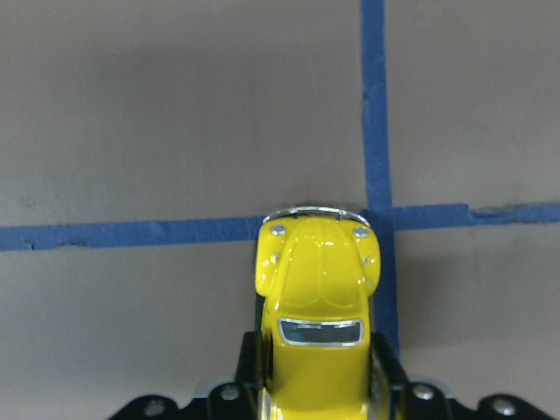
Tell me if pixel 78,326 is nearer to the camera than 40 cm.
Yes.
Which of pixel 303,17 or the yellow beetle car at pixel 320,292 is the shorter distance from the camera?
The yellow beetle car at pixel 320,292.
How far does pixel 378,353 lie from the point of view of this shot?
Approximately 13.8 cm.
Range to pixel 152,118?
Approximately 16.5 cm.
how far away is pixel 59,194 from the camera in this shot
Approximately 16.5 cm.
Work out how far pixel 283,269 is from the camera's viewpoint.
Approximately 14.5 cm.
